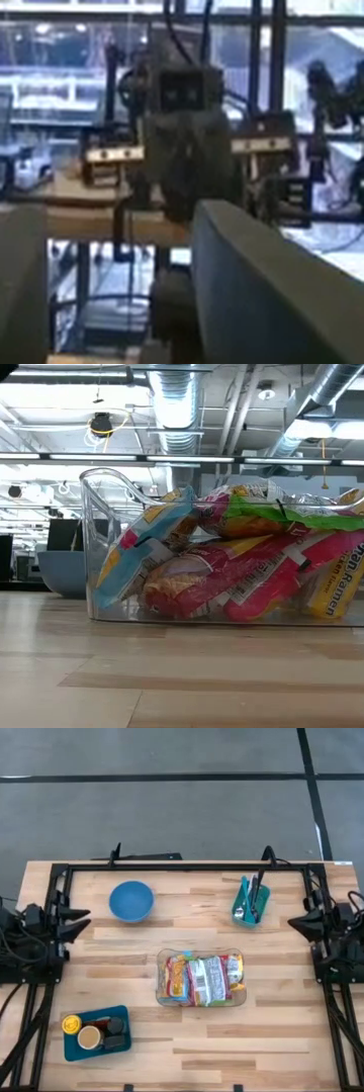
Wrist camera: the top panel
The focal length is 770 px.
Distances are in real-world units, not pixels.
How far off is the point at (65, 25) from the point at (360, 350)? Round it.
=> 4.97 m
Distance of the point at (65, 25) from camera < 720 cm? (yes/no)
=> yes
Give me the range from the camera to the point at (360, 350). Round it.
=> 0.07 m
